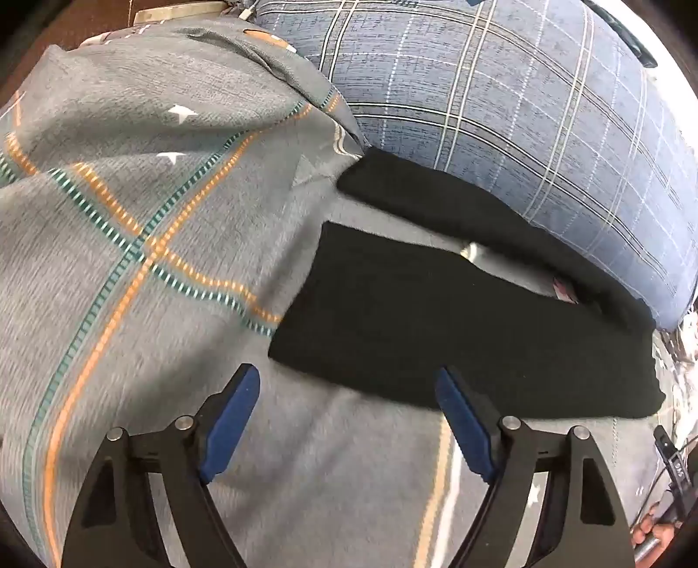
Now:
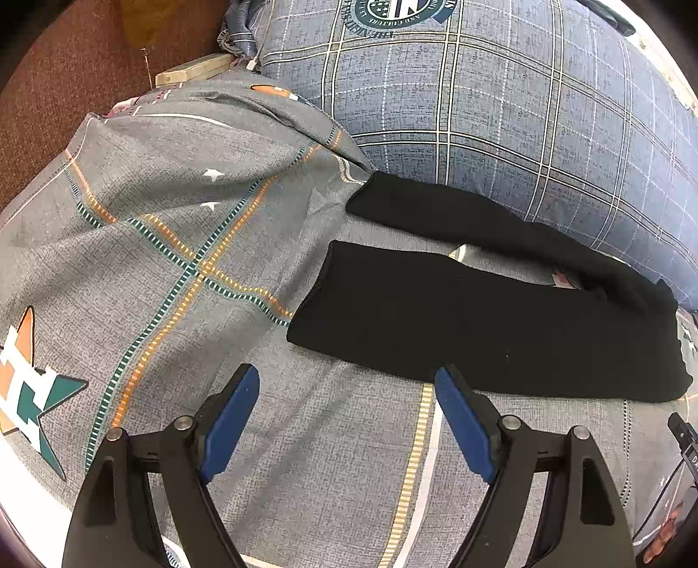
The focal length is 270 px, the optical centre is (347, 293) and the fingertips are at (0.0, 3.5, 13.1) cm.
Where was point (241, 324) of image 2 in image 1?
[206, 339]
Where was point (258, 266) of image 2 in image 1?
[229, 248]
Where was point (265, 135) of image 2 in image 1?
[256, 78]
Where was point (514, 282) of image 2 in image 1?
[523, 291]
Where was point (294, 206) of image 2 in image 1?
[279, 172]
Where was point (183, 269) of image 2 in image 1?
[122, 251]
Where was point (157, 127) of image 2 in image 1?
[122, 57]
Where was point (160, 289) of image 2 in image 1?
[87, 282]
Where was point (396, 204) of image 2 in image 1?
[396, 186]
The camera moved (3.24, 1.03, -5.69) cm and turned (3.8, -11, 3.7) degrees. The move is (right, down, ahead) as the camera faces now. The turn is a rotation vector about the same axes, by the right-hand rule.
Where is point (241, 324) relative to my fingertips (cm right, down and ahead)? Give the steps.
Match in image 1: (206, 339)
Lens distortion: significant, but it mostly cancels in the depth
Without the rotation = (206, 339) rotated by (-3.8, 11, -3.7) degrees = (269, 360)
Disparity in y = 360 - 324 = 36 px
Pixels from centre = 360 - 293 = 67 px
Depth = (focal length · move down - pixels from centre · move ahead) / disparity = (270 · 1.03 - 67 · (-5.69)) / 36 = (278.1 - (-381.23)) / 36 = 659.33 / 36 = 18.3 cm
Right of the camera ≈ -7.6 cm
Down from the camera ≈ 2.3 cm
Offset = (right, down, depth) - fingertips = (-7.6, 2.3, 18.3) - (0.0, 3.5, 13.1) = (-7.6, -1.2, 5.2) cm
If I closed now, would that point be between the fingertips? no
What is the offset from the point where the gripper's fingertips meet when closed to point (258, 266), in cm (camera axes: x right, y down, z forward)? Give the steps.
Match in image 1: (229, 248)
Lens distortion: too large to triangulate
Depth by eye ≈ 21.0 cm
Right of the camera ≈ -7.2 cm
Down from the camera ≈ -2.2 cm
Offset = (right, down, depth) - fingertips = (-7.2, -2.2, 21.0) - (0.0, 3.5, 13.1) = (-7.2, -5.7, 7.9) cm
If I closed now, would that point be between the fingertips? no
